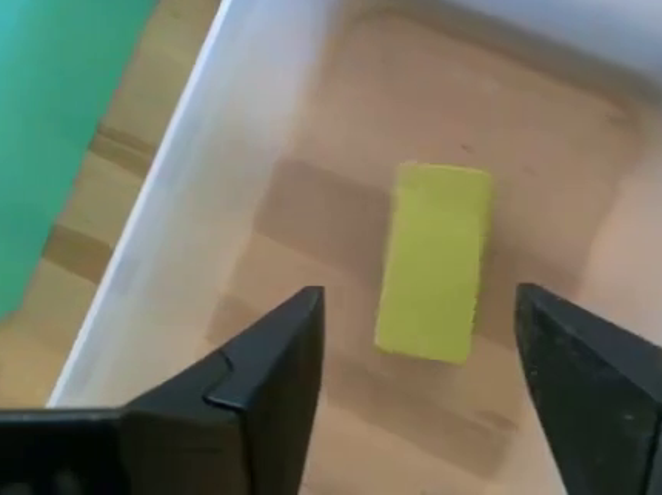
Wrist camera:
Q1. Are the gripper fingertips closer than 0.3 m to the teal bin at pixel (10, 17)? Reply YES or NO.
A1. YES

